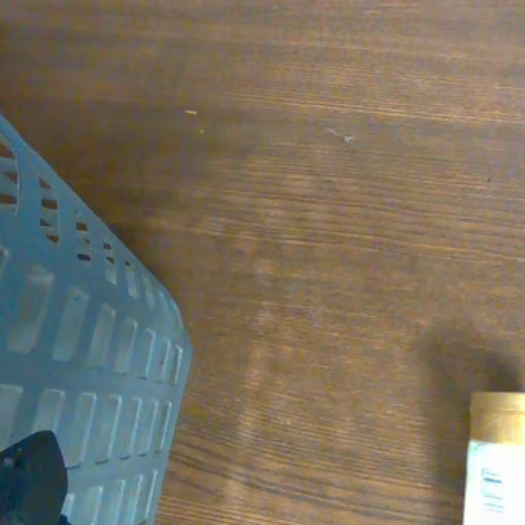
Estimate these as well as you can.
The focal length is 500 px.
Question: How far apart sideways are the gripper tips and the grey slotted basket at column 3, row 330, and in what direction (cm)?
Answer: Taken left-right from the claw, the grey slotted basket at column 3, row 330 is located 9.2 centimetres left.

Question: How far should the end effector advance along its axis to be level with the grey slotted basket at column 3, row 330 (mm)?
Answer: Along the tool axis, the grey slotted basket at column 3, row 330 sits beyond the tool tip by 54 millimetres.

